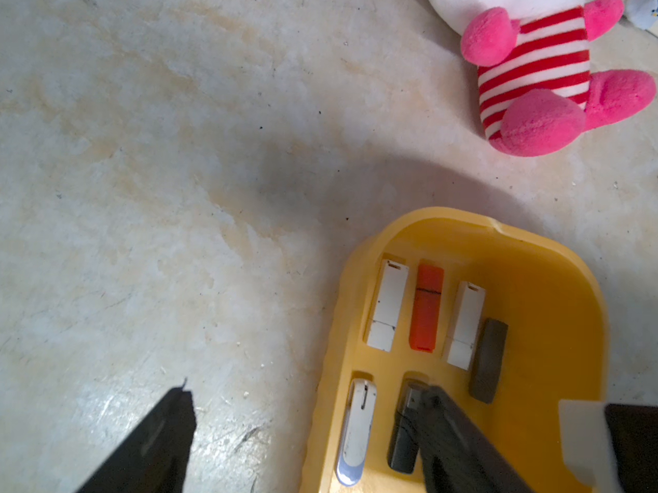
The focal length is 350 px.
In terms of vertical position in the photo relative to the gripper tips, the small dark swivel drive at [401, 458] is further down.
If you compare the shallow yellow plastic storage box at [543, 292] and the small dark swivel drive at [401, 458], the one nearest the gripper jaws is the small dark swivel drive.
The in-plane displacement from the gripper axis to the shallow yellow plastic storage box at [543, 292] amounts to 0.157 m right and 0.069 m down.
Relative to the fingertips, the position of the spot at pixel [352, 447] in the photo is lower.
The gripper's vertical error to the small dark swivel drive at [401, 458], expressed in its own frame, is 0.155 m down.
